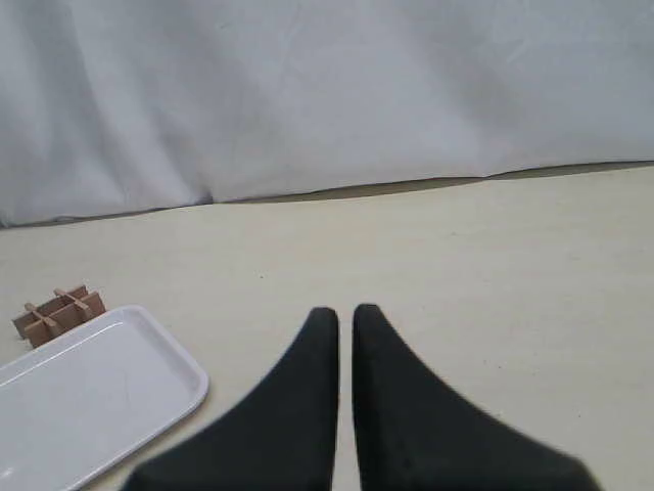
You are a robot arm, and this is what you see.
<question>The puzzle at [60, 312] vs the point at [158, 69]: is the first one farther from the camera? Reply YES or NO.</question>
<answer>NO</answer>
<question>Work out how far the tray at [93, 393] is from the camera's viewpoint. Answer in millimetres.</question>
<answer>Roughly 422 mm</answer>
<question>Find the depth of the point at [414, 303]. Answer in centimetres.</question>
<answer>Roughly 46.7 cm</answer>
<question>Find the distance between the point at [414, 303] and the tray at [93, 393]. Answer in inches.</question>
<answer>Roughly 11.3 in</answer>
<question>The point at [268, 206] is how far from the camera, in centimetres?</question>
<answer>Roughly 71.1 cm</answer>
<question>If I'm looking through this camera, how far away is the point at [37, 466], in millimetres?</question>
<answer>Roughly 364 mm</answer>
